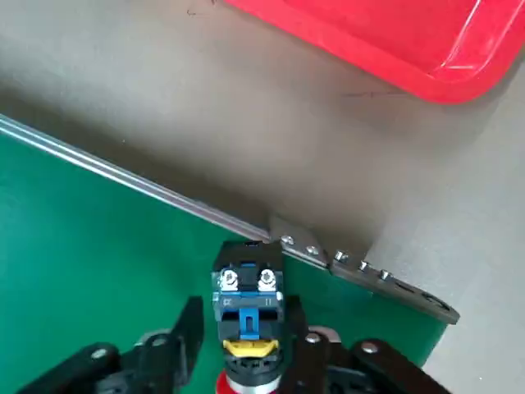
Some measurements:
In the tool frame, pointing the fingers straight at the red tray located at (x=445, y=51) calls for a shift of 13 centimetres right and 14 centimetres up.
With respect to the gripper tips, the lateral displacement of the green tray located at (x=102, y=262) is 8 centimetres left.
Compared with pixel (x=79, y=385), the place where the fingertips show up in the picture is higher.
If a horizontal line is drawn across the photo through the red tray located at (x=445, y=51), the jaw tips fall below it.
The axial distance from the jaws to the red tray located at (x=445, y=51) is 7 centimetres.
